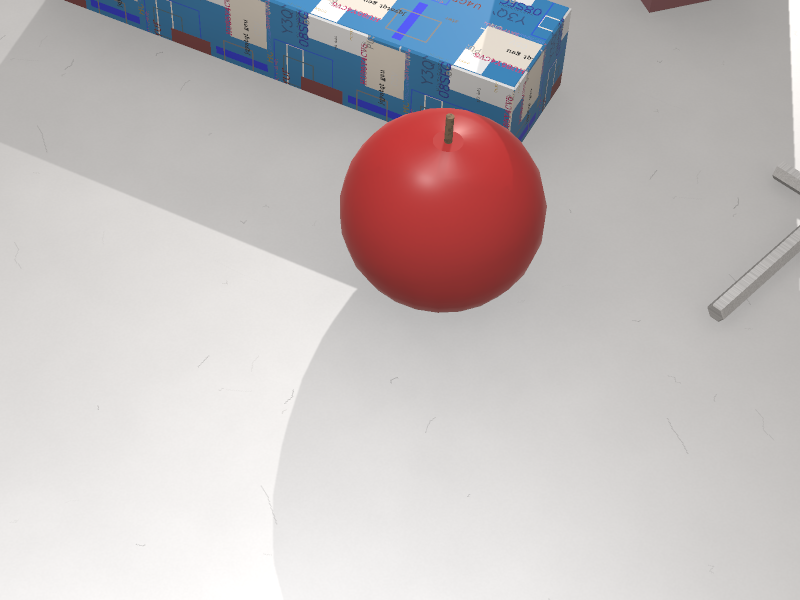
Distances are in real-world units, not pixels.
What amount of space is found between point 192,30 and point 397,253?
0.515 feet

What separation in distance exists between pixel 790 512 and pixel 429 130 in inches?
6.15

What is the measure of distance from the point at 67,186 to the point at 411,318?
5.11 inches

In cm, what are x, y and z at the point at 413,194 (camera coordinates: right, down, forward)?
(0.4, -3.1, 47.2)

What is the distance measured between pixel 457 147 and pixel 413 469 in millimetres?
97

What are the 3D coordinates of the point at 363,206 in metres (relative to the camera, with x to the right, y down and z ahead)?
(-0.011, -0.028, 0.481)

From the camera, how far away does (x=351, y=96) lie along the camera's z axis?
570 mm

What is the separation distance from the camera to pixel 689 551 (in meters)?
0.46

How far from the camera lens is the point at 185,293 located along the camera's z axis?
20.30 inches

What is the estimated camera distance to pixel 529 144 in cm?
56.6

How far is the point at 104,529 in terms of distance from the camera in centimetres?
45.7

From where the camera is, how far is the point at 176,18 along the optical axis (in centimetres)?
58.5

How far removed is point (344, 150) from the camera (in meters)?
0.56

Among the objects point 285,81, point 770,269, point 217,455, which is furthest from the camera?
point 285,81

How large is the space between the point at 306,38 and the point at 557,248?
0.12 meters

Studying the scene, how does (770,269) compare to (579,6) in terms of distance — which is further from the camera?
(579,6)

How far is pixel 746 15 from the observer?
2.026 feet

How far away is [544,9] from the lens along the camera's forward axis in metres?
0.56

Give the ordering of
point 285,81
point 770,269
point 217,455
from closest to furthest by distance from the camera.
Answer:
point 217,455
point 770,269
point 285,81

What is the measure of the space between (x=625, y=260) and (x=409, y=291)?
8.7 centimetres

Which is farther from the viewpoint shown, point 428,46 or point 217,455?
point 428,46

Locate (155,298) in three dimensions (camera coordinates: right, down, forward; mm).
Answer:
(-79, 0, 514)
